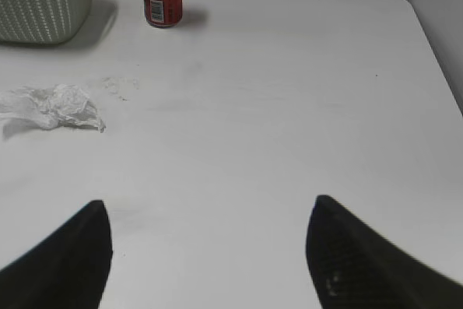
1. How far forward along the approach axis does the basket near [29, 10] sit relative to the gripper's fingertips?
That'd be 0.385 meters.
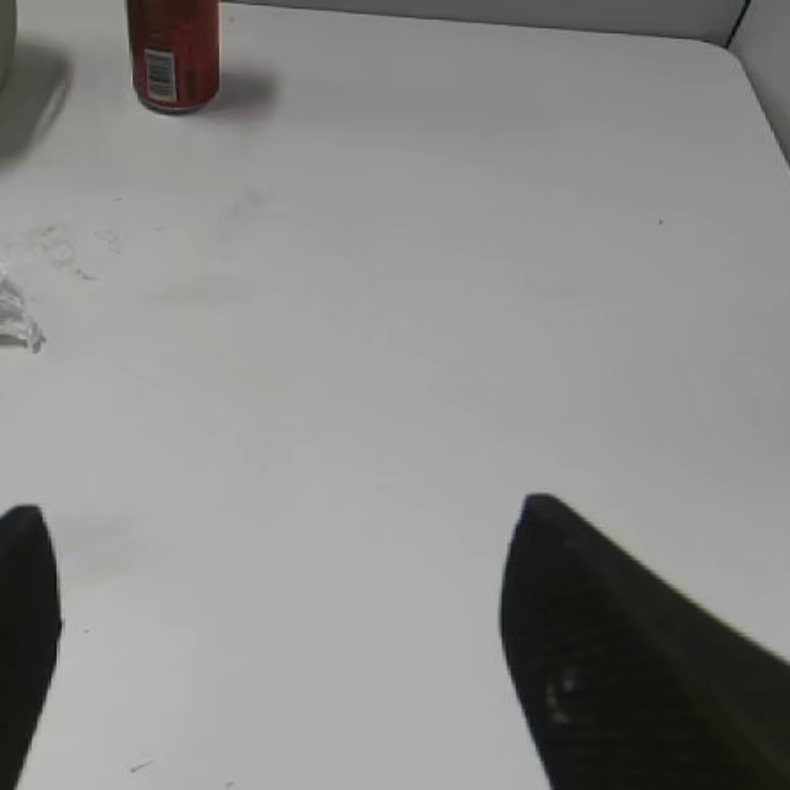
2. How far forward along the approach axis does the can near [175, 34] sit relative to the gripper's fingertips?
That'd be 0.438 meters.
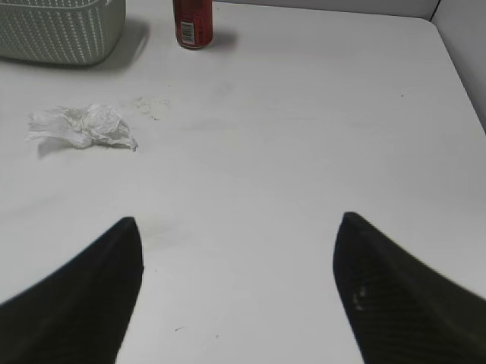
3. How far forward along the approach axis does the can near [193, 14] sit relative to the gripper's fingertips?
That'd be 0.439 meters.
